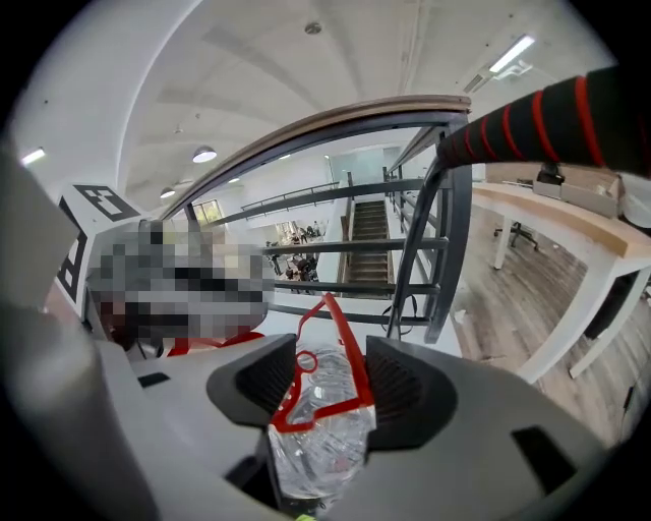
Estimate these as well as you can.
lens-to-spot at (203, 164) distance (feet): 15
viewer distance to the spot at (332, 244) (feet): 2
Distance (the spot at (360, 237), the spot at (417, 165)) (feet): 11
